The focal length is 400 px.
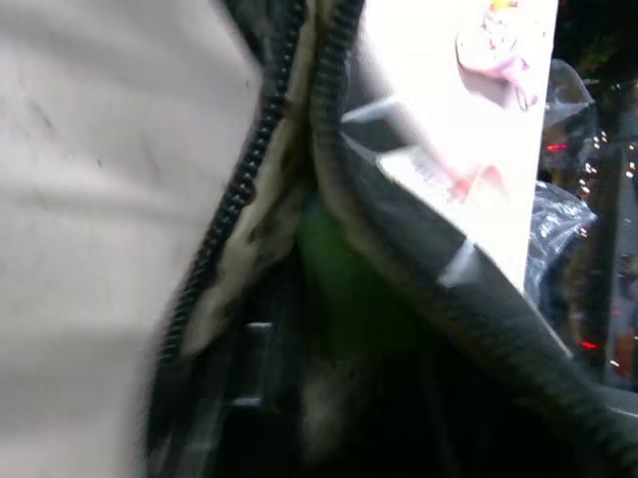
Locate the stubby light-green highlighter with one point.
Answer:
(349, 280)

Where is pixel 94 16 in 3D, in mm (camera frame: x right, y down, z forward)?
(-84, -85, 150)

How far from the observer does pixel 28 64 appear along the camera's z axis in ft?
0.44

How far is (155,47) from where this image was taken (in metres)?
0.17

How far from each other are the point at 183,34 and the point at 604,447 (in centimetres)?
19.9

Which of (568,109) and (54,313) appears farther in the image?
(568,109)

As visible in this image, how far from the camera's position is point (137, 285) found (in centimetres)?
16.1

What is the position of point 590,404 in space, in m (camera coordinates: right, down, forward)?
(0.046, 0.028, 0.065)

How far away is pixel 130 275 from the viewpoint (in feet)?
0.52

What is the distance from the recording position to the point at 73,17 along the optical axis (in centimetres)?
14.4

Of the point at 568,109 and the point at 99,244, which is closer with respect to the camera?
the point at 99,244

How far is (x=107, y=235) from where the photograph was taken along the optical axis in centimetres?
15.3

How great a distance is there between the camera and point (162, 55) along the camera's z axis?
0.555 feet

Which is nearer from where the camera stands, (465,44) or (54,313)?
(54,313)

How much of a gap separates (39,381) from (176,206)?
8.3cm

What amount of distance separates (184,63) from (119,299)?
0.11 meters

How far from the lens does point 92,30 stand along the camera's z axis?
5.86 inches
